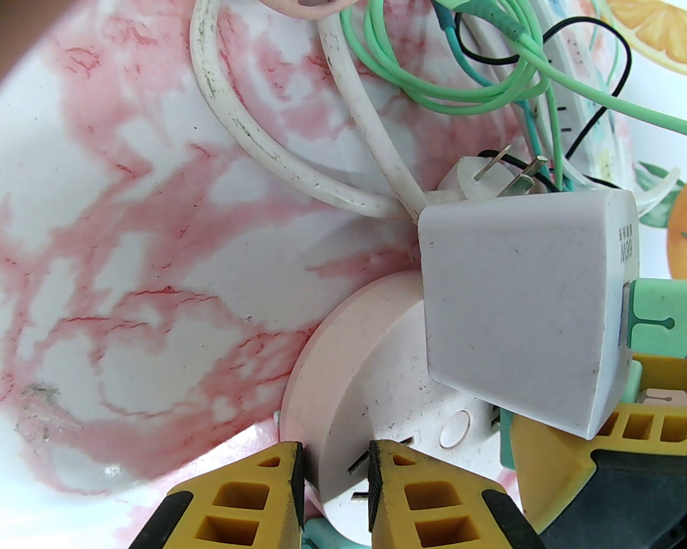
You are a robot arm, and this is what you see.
Moving straight along its axis, the tool tip reaches the level of the round pink socket at (365, 375) after 0.7 centimeters.
Measured left/right from the fingertips, the white charger block at (515, 310) sits 4.3 centimeters to the right.
For the TCP to aim directly at the round pink socket at (365, 375), the required in-plane correction is 1.4 centimeters to the right and 1.9 centimeters up.
